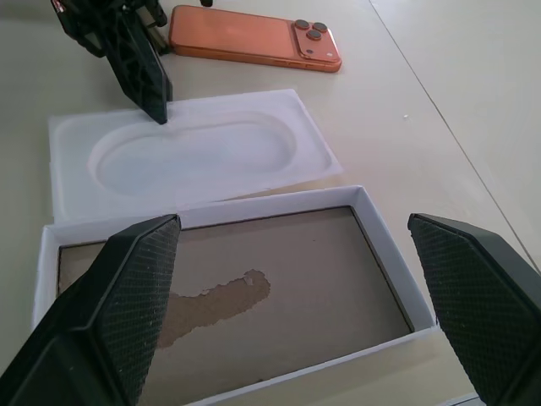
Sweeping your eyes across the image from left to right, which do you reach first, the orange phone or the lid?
the orange phone

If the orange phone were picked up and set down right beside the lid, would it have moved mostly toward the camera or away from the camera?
toward the camera

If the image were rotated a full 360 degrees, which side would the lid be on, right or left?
right

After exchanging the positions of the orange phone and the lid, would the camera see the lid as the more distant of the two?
yes

